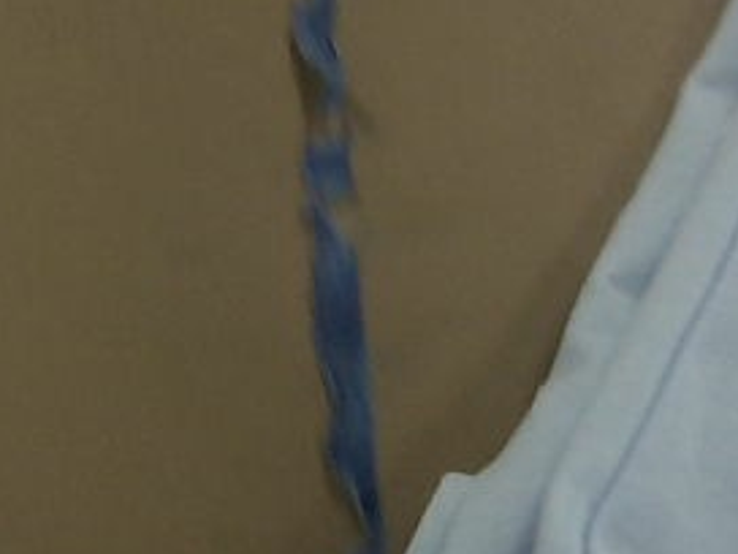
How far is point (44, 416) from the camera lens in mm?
227

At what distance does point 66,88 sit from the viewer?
9.98 inches

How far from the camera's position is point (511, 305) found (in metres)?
0.233

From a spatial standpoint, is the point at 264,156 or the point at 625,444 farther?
the point at 264,156

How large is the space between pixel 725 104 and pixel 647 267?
3.8 cm

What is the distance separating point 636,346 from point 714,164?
40 mm

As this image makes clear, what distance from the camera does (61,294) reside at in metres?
0.236

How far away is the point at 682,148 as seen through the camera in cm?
24.4

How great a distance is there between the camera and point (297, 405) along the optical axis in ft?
0.744

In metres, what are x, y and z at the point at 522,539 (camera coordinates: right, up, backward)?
(0.026, -0.044, -0.215)

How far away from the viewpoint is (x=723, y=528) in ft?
0.710

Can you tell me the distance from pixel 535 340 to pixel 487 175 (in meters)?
0.034

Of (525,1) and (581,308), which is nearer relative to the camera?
(581,308)

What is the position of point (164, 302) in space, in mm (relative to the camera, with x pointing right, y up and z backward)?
(-39, -5, -235)

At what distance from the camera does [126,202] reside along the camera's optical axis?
0.244m

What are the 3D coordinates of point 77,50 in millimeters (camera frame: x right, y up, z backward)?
(-60, 47, -257)

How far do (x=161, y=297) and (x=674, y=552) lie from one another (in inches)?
3.99

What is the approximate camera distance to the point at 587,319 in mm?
231

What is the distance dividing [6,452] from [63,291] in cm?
3.2

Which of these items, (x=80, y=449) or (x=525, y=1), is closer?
(x=80, y=449)

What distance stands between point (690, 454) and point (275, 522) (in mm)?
72
